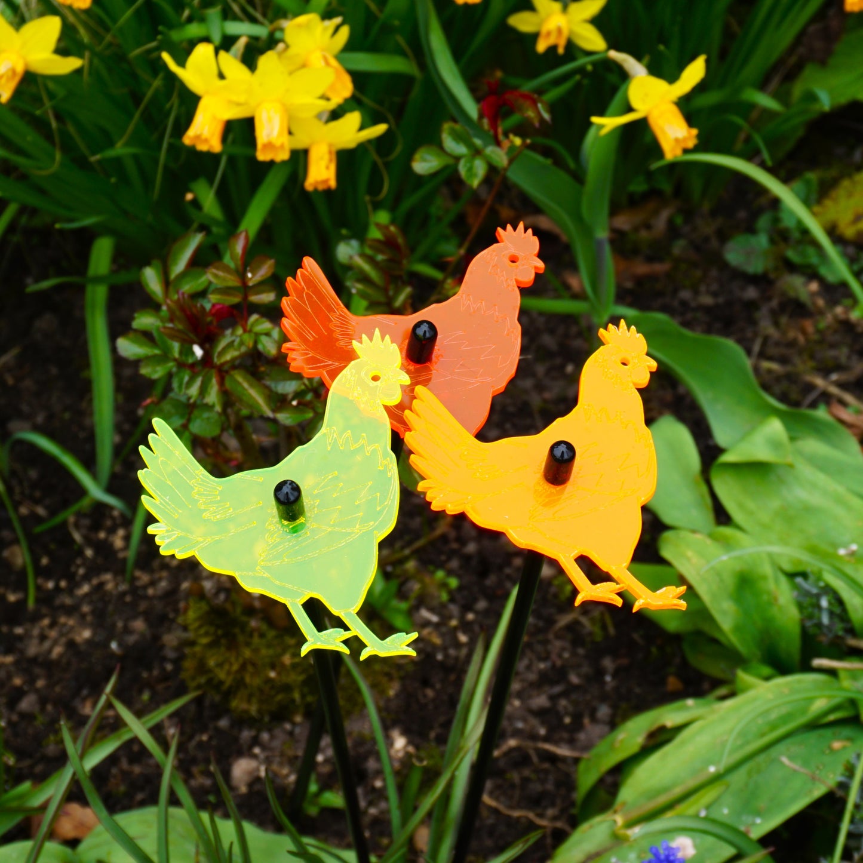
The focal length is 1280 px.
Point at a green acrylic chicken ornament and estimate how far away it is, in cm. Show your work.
Location: (296, 506)
Endpoints: (205, 566), (407, 380)
Size in the image = √((407 − 205)² + (566 − 380)²) = 275 px
True size ≈ 10.3 cm
Depth = focal length × true size ÷ size in the image = 1280 × 10.3 ÷ 275 = 47.9 cm
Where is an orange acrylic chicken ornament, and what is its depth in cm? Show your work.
Location: (558, 473)
Endpoints: (405, 439), (651, 494)
Size in the image = √((651 − 405)² + (494 − 439)²) = 252 px
True size ≈ 9.5 cm
Depth = focal length × true size ÷ size in the image = 1280 × 9.5 ÷ 252 = 48.3 cm
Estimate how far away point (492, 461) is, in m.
0.489
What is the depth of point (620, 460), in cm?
49.2
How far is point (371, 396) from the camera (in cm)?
48.3
